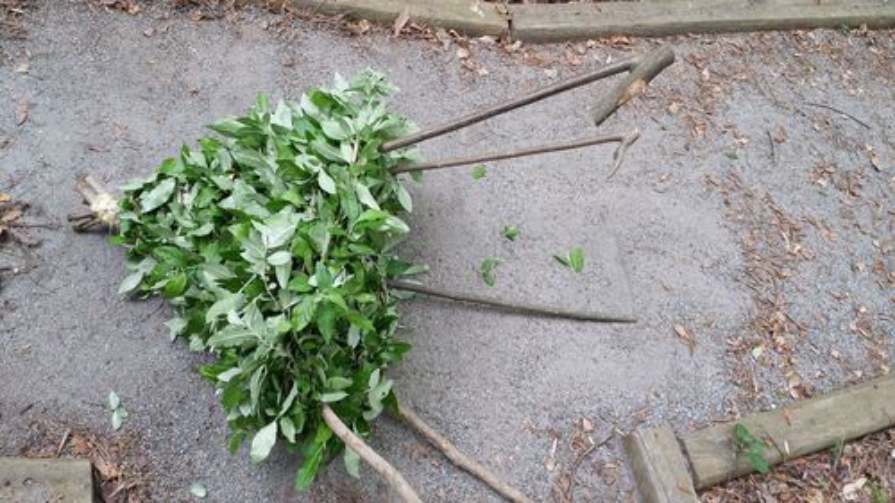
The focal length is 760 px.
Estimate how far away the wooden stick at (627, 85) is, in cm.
211.9
